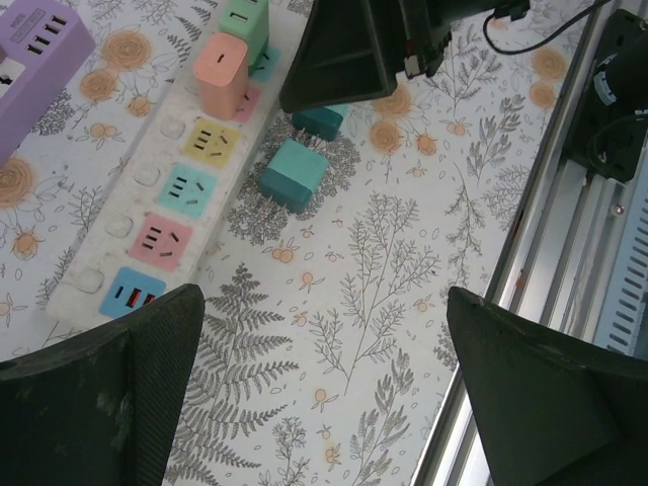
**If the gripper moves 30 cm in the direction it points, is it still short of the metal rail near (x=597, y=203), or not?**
no

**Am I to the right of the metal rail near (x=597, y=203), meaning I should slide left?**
no

